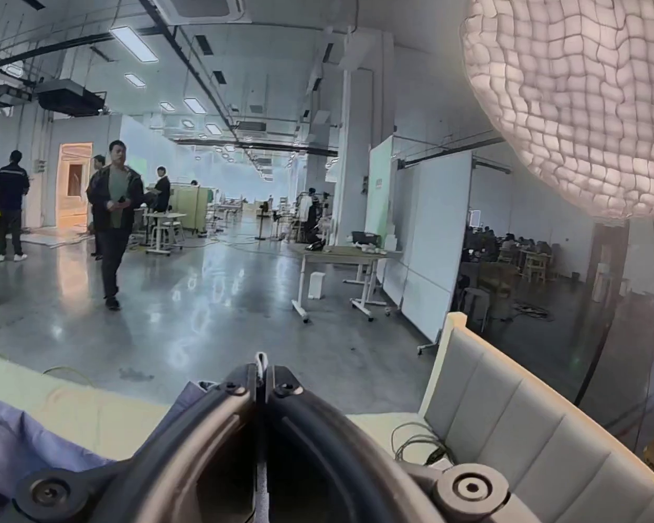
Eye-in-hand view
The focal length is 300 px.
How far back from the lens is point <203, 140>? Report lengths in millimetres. 6245 mm.
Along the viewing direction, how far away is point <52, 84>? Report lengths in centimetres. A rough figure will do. 350 cm.
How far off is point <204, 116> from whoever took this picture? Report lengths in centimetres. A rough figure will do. 647 cm.
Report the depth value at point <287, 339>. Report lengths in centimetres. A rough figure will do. 254 cm.
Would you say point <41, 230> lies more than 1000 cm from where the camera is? No.
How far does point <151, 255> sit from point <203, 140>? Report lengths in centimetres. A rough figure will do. 327 cm.
